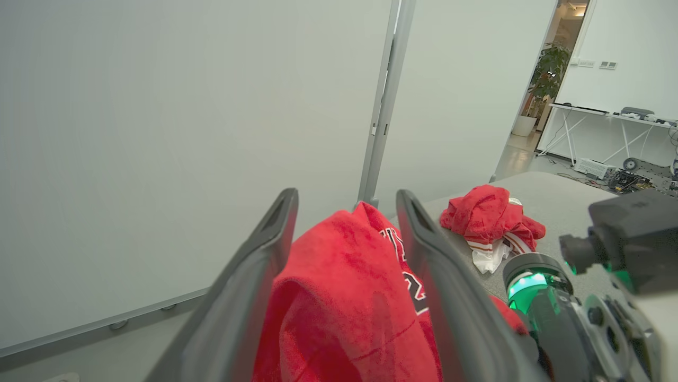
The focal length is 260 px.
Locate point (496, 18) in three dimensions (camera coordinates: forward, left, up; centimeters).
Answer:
(91.5, -56.8, 59.9)

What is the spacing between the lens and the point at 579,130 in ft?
10.488

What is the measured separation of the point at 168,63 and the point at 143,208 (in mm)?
276

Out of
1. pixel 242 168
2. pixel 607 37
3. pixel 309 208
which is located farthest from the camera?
pixel 607 37

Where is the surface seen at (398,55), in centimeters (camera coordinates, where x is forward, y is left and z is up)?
(72.9, -16.5, 36.1)

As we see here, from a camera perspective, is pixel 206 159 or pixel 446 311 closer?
pixel 446 311

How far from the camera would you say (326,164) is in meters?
0.726

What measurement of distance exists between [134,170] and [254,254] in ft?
1.712

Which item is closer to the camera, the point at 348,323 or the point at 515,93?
the point at 348,323

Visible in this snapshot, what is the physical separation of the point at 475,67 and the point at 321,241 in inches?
42.36

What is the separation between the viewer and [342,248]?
13.1cm

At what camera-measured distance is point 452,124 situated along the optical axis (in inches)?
39.93

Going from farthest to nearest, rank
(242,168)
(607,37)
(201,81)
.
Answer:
1. (607,37)
2. (242,168)
3. (201,81)

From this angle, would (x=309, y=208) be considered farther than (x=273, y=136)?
Yes

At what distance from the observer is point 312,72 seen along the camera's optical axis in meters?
0.593

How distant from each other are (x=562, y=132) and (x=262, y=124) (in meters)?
4.251

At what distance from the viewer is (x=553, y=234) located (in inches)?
21.42

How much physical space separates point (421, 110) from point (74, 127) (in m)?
0.864

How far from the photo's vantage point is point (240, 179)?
0.590 meters

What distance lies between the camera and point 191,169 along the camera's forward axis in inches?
20.39

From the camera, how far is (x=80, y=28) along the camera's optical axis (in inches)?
13.51

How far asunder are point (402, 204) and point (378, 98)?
70.6cm

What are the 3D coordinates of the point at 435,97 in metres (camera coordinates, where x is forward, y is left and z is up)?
(0.890, -0.329, 0.295)
